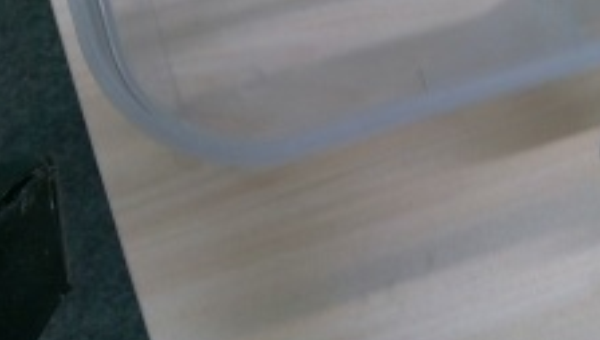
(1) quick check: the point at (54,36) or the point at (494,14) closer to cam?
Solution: point at (494,14)
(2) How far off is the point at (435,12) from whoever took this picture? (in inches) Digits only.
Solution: 8.8
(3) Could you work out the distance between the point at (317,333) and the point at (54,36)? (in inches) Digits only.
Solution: 29.9
